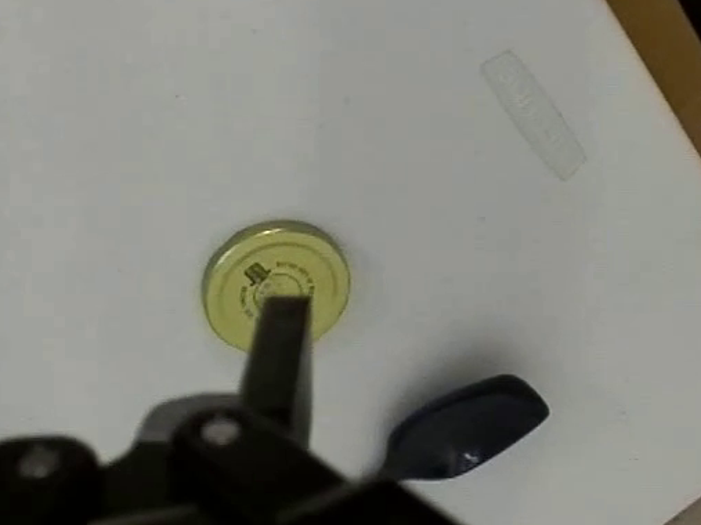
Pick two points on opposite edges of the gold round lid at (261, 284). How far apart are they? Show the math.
Physical size ≈ 6.6 cm
Edge pixels: (203, 295), (349, 270)
Apparent size = √((349 − 203)² + (295 − 270)²) = 148 px
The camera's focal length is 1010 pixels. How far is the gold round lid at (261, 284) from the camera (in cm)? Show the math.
Depth = focal length × physical size ÷ apparent size = 1010 × 6.6 ÷ 148 = 45.0 cm
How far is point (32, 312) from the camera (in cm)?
43.4
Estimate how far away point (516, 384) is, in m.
0.54
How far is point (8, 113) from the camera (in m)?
0.39
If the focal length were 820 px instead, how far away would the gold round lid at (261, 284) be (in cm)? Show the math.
Depth = focal length × physical size ÷ apparent size = 820 × 6.6 ÷ 148 = 36.6 cm
